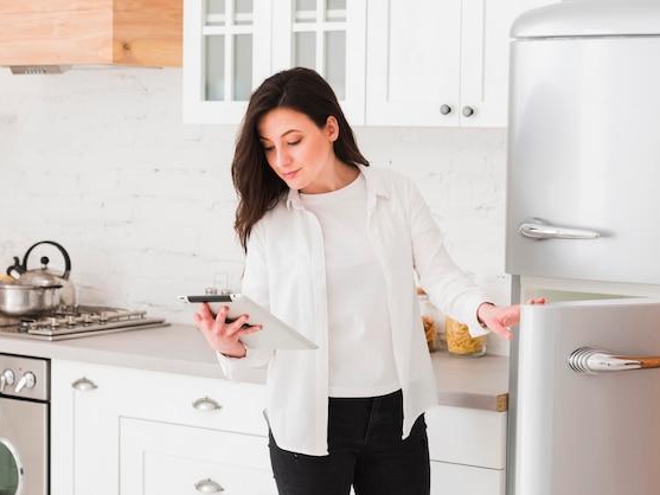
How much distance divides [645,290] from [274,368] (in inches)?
30.0

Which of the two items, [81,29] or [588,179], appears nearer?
[588,179]

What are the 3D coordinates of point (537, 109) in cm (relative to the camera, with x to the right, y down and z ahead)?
(42, -28, 249)

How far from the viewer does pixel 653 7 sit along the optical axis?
2345 mm

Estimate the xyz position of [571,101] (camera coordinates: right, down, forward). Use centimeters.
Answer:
(48, -29, 244)

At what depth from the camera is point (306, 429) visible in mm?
2465

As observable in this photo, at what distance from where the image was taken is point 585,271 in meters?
2.45

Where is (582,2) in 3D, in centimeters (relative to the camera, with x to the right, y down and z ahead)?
(49, -48, 242)

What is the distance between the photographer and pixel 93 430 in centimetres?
333

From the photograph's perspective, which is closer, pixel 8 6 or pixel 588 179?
pixel 588 179

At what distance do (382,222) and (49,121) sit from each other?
1898 millimetres

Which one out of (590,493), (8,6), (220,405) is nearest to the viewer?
(590,493)

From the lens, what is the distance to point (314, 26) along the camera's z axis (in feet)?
10.4

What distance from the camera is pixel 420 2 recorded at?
2989 millimetres

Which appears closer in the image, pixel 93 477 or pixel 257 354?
pixel 257 354

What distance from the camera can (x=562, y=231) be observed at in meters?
2.46

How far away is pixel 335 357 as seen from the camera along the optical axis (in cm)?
250

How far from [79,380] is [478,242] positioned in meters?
1.14

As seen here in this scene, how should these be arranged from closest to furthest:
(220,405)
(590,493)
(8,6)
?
1. (590,493)
2. (220,405)
3. (8,6)

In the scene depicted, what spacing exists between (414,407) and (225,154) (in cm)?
147

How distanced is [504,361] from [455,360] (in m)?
0.13

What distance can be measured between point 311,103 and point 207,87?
96 cm

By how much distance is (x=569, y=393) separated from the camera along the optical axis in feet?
6.95
